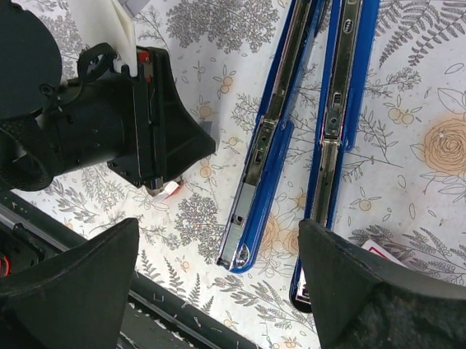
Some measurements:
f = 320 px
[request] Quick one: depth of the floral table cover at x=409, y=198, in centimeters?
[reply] 25.5 cm
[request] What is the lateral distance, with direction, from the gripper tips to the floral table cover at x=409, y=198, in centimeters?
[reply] 15.2 cm to the right
